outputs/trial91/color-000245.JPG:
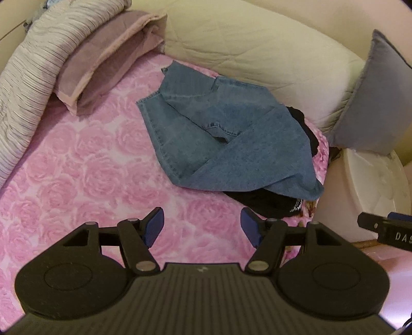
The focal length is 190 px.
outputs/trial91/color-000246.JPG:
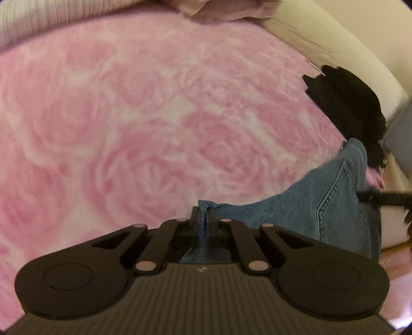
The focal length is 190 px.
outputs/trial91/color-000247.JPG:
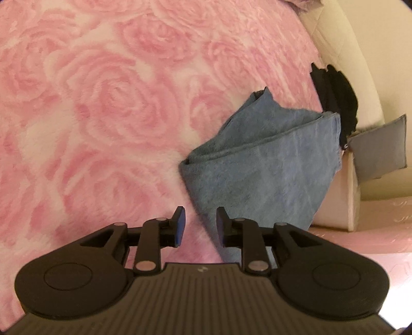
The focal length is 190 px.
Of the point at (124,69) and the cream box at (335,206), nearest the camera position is the point at (124,69).
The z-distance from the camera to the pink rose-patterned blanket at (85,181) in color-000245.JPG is 44.6cm.
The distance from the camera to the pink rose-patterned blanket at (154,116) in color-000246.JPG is 22.7cm.
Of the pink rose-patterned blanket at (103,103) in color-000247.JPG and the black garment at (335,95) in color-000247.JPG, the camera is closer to the pink rose-patterned blanket.
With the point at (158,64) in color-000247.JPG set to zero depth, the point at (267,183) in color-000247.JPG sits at 5.7cm.
